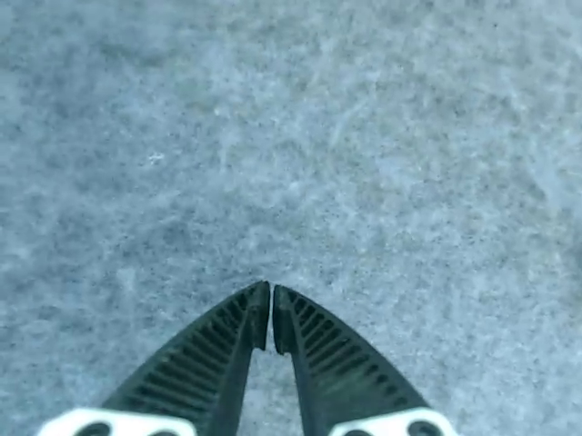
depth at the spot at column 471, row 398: 13.4 centimetres.
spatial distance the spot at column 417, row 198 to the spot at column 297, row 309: 5.8 centimetres.
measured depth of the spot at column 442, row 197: 14.1 centimetres.
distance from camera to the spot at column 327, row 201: 14.0 centimetres.
